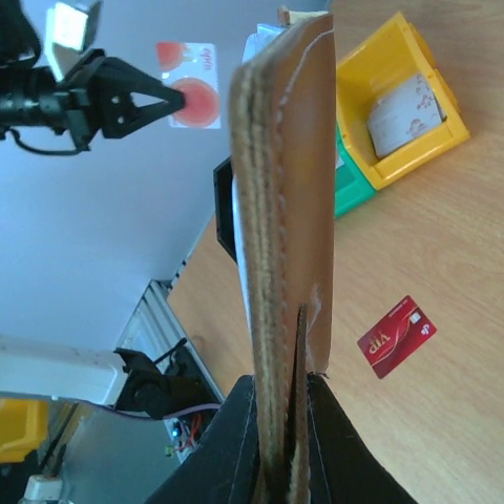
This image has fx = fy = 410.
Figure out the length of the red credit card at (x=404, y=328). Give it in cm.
around 8.3cm
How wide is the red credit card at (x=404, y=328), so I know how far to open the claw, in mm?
around 49mm
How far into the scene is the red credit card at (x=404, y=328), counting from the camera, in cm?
around 45.3cm
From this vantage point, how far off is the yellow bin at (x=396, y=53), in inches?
around 20.5in
